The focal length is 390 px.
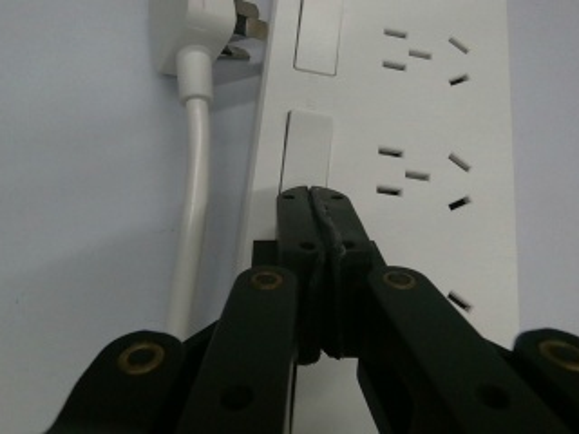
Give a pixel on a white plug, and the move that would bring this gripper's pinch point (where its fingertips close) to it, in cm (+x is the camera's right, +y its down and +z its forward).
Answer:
(198,31), offset (-3.6, -5.9, 0.7)

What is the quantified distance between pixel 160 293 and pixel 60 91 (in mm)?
81

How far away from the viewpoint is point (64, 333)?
0.120 m

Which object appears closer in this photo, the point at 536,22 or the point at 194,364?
the point at 194,364

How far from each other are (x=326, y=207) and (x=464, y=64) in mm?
86

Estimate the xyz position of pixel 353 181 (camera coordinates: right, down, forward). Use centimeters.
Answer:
(1.9, -1.1, 12.0)

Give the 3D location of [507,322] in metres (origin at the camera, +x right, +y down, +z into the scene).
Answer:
(0.065, 0.032, 0.117)

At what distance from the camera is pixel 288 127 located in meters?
0.120

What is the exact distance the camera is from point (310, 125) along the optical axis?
12.1 centimetres

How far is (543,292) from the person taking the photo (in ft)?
0.489

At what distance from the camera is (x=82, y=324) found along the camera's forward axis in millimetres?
122

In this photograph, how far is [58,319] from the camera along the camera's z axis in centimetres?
12.1

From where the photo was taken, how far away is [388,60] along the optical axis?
13.2 centimetres

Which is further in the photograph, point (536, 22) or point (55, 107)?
point (536, 22)

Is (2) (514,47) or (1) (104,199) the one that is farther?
(2) (514,47)

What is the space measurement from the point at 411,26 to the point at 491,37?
0.099ft

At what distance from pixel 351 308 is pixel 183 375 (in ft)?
0.116

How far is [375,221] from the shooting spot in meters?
0.118
